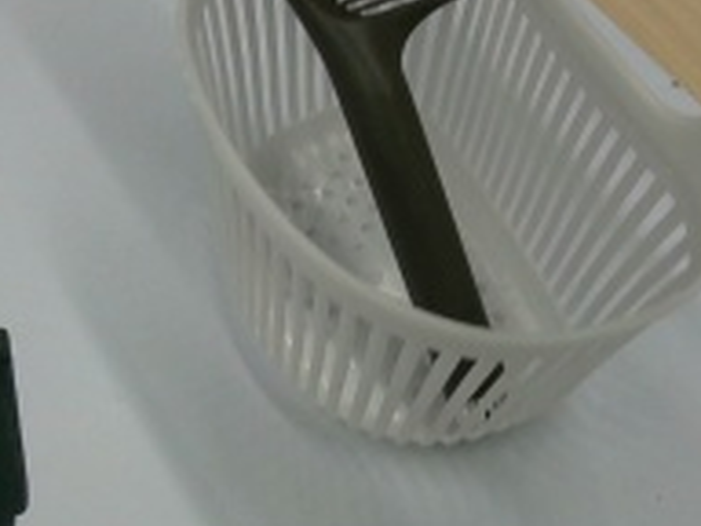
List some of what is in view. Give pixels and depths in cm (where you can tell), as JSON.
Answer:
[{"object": "dark brown comb", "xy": [385, 74], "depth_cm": 17.7}, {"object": "white slotted basket", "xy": [352, 356]}]

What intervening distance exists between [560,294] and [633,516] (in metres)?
0.068

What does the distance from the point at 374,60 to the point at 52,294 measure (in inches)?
5.26

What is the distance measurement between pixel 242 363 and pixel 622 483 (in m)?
0.119

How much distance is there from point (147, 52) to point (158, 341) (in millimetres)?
118

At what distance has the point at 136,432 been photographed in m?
0.228

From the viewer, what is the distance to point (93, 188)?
269 millimetres

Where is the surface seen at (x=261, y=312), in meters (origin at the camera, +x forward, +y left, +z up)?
(0.214, 0.024, -0.014)

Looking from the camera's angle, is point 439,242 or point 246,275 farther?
point 246,275

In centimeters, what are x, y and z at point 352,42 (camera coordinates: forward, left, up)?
(17.5, 0.0, 4.8)

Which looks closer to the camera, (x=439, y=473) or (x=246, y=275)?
(x=246, y=275)

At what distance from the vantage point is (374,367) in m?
0.175

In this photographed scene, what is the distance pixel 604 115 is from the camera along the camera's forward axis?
8.09 inches

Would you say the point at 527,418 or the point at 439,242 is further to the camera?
the point at 527,418

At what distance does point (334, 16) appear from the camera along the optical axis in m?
0.175

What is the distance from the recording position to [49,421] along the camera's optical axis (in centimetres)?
22.8

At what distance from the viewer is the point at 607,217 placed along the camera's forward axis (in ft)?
0.689

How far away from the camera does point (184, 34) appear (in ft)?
0.587
